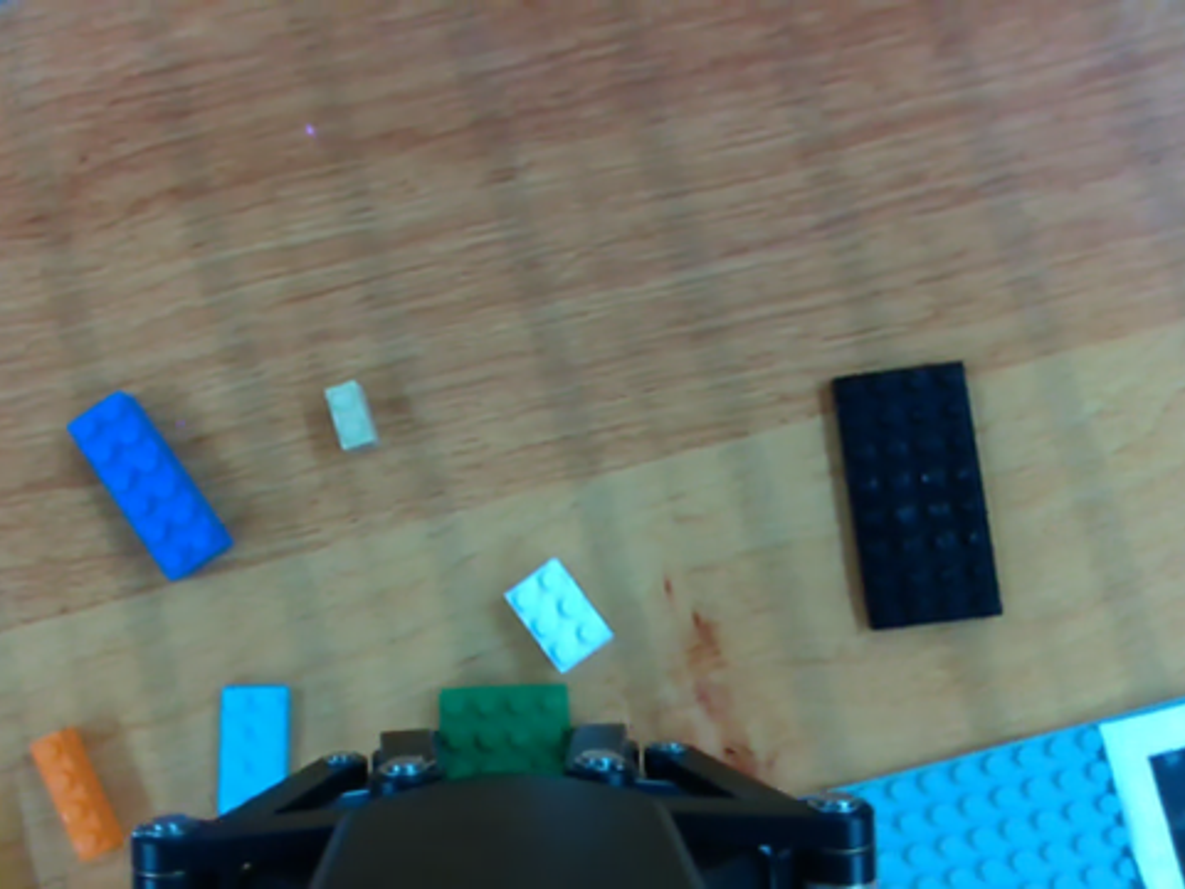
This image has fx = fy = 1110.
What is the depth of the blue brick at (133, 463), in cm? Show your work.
Actual size ≈ 4.8 cm
Edges: (94, 406), (204, 564)
Size in the image = √((204 - 94)² + (564 - 406)²) = 193 px
Distance from the camera = focal length × actual size / size in the image = 1110 × 4.8 / 193 = 27.6 cm
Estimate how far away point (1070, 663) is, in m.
0.272
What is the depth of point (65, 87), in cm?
29.5
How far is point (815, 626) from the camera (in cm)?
27.5
